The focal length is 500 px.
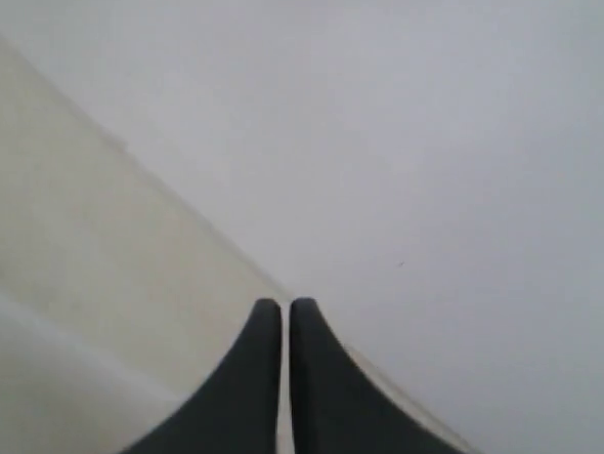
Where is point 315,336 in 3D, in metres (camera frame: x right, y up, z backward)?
(0.003, -0.021, -0.097)

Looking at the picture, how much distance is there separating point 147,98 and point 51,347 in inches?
7.13

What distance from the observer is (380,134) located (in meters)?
0.30

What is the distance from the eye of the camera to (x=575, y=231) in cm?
29.3

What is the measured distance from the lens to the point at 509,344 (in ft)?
1.22

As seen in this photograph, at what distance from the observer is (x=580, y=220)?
0.941ft

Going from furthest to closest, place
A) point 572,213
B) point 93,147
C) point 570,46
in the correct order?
point 93,147 > point 572,213 > point 570,46

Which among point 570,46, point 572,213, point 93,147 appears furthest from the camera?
point 93,147

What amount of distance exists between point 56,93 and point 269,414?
14.03 inches

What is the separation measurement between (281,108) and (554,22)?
158 millimetres

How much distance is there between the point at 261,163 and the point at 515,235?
0.564 feet

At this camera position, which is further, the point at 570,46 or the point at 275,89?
the point at 275,89

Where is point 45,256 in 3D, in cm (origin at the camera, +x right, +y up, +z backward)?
(-15.6, -1.8, -30.7)

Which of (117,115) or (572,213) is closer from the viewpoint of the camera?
(572,213)

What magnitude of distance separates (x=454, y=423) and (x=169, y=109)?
0.34 meters

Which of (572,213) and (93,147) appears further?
(93,147)

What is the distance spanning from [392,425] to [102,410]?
0.857 ft

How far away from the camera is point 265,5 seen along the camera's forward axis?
27.9 cm

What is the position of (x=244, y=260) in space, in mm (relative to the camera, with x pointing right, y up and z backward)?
(-44, -26, -383)

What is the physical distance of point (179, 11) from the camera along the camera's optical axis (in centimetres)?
30.6

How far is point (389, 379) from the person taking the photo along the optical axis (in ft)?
1.35

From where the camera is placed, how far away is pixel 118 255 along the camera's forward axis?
0.33 meters

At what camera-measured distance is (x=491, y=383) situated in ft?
1.32
